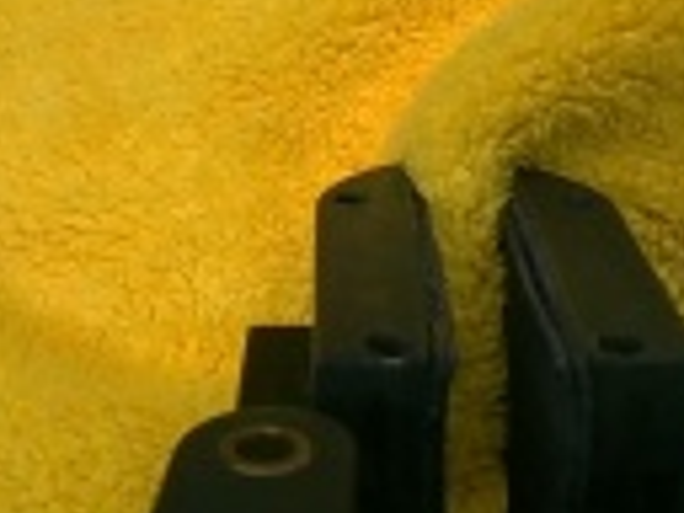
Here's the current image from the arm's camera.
Looking at the spot at pixel (333,424) and the spot at pixel (392,40), what sits nearer the lens is the spot at pixel (333,424).
The spot at pixel (339,478) sits 6.5 cm from the camera.
Measured from the camera, the spot at pixel (606,195) is 8.9 cm away.
In this image, the depth of the spot at pixel (301,333) is roughly 8.5 cm.
In this image, the depth of the spot at pixel (649,323) is roughly 7.4 cm.
The spot at pixel (606,195) and the spot at pixel (392,40) are 3.0 cm apart.
